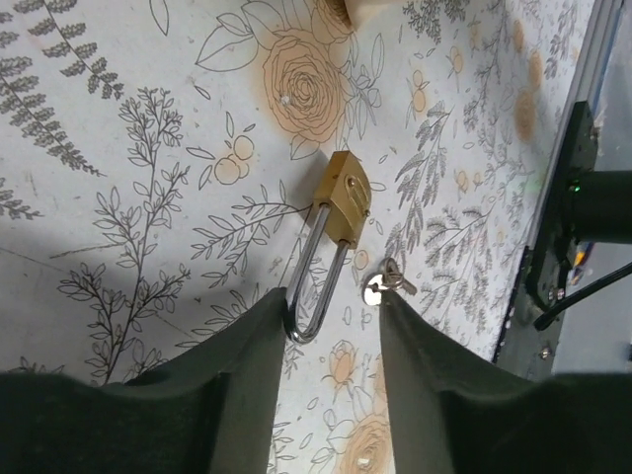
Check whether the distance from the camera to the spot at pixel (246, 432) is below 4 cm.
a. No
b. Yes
a. No
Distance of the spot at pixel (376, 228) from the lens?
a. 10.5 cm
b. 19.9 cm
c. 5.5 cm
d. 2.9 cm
b. 19.9 cm
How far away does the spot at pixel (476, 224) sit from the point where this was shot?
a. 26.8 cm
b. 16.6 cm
a. 26.8 cm
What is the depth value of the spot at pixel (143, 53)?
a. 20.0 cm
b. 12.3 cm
b. 12.3 cm
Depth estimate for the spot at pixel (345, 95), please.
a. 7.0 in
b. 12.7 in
a. 7.0 in
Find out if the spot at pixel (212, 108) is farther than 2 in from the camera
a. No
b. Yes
b. Yes
